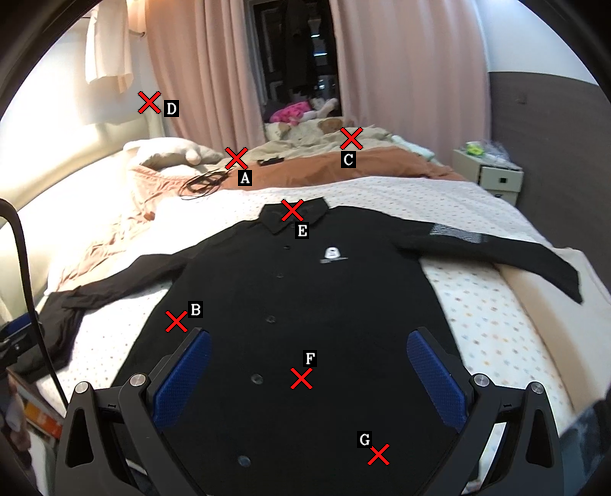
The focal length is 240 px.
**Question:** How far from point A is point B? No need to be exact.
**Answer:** ~117 centimetres

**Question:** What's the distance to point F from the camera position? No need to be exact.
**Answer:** ~26 centimetres

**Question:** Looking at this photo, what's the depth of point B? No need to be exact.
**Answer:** ~36 centimetres

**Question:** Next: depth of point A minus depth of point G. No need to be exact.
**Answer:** ~109 centimetres

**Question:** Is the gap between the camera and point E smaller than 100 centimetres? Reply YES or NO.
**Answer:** YES

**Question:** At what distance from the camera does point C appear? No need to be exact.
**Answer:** ~112 centimetres

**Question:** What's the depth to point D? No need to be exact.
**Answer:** ~126 centimetres

